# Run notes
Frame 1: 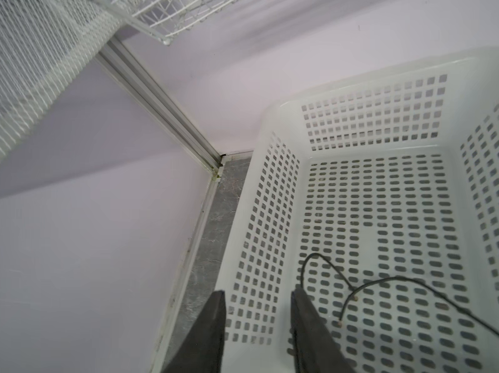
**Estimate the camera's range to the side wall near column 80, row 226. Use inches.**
11.8in

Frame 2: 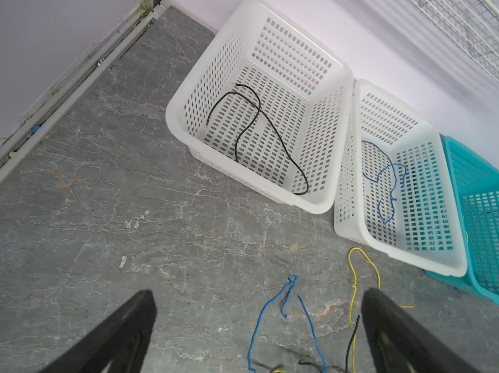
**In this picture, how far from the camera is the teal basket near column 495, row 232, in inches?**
21.4in

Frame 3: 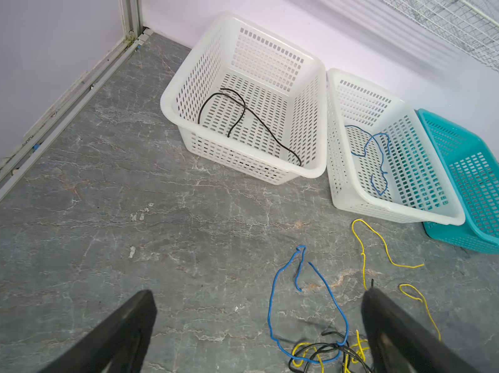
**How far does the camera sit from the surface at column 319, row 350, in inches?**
11.3in

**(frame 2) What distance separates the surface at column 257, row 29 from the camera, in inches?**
17.2in

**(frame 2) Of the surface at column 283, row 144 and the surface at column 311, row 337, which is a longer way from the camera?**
the surface at column 283, row 144

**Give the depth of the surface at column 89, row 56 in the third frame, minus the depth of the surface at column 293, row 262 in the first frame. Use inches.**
6.0in

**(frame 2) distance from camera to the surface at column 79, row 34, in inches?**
14.6in

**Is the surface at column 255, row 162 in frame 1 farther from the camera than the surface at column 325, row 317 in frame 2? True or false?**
false

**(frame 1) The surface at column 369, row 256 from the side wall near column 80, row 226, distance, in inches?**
15.1in

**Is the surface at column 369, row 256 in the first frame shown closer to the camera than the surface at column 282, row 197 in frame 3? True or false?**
true

